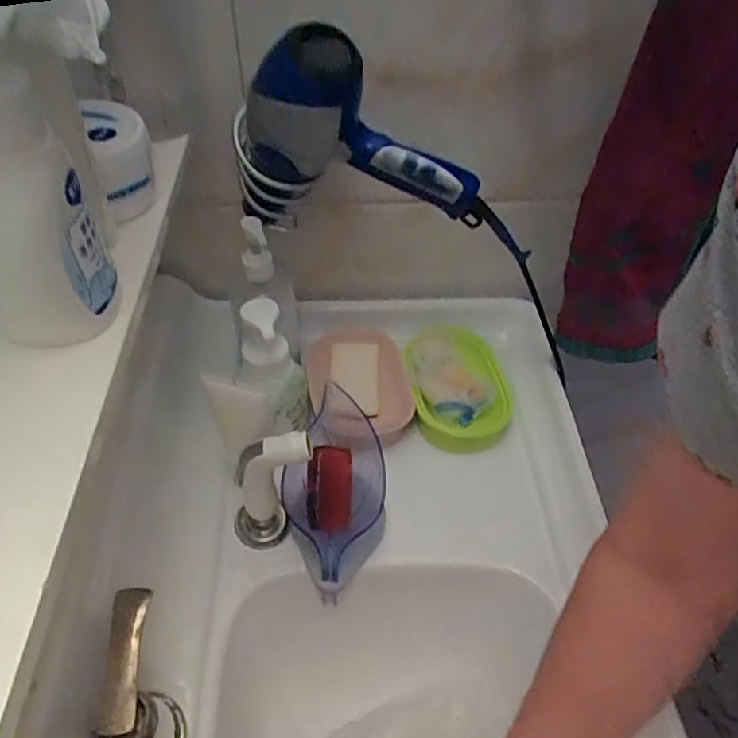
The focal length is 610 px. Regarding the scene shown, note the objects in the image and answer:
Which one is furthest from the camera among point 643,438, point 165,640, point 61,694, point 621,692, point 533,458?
point 643,438

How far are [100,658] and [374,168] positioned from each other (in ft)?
1.482

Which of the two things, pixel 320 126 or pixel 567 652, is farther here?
pixel 320 126

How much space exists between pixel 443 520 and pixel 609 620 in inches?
8.94

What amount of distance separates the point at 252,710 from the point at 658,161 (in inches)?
23.60

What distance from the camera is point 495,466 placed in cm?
63.8

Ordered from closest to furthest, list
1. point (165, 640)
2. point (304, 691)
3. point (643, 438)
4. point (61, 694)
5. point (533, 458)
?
point (61, 694) < point (165, 640) < point (304, 691) < point (533, 458) < point (643, 438)

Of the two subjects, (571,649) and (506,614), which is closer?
(571,649)

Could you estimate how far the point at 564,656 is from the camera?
1.348ft

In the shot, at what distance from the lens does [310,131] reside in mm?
485

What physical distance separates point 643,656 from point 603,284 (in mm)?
334

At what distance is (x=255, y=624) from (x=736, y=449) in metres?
0.435

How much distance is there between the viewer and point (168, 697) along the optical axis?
1.583 ft

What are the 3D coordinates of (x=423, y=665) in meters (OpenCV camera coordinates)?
(0.052, 0.284, 0.588)

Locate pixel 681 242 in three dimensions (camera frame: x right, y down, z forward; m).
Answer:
(0.288, -0.117, 0.566)

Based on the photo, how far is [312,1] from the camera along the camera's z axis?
0.408 meters

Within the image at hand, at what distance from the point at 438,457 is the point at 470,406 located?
0.208 ft

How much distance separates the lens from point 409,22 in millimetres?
504

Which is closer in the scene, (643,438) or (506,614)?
(506,614)

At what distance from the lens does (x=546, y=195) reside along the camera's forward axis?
27.30 inches

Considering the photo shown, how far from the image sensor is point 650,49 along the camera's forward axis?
45.4 centimetres

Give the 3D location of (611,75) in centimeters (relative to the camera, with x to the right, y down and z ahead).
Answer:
(25.2, -30.6, 63.9)

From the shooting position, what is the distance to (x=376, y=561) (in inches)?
22.95
